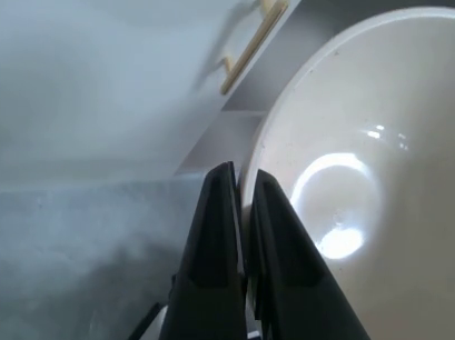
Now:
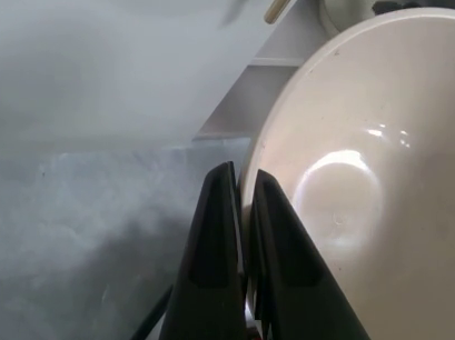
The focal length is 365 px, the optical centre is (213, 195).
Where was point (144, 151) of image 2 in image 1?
[132, 184]
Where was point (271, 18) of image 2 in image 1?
[228, 89]
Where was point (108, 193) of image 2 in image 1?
[99, 222]
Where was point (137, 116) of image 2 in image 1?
[125, 157]
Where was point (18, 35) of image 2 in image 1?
[31, 105]
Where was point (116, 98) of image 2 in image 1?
[107, 144]
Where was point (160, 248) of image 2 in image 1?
[146, 272]
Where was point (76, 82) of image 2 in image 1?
[74, 134]
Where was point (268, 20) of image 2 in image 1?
[226, 91]
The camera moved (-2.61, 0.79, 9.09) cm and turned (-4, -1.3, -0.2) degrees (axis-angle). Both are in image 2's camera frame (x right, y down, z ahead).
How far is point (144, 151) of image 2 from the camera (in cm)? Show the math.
Same point in image 1: (132, 184)
Lens distortion: small
Without the rotation = (132, 184) rotated by (4, 1.3, 0.2) degrees = (140, 158)
Disparity in y = 158 − 151 = 7 px, too small to triangulate
Depth ≈ 84.7 cm
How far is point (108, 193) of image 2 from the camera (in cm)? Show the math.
Same point in image 1: (99, 222)
Lens distortion: small
Without the rotation = (99, 222) rotated by (4, 1.3, 0.2) degrees = (108, 196)
Disparity in y = 196 − 193 = 3 px, too small to triangulate
Depth ≈ 80.4 cm
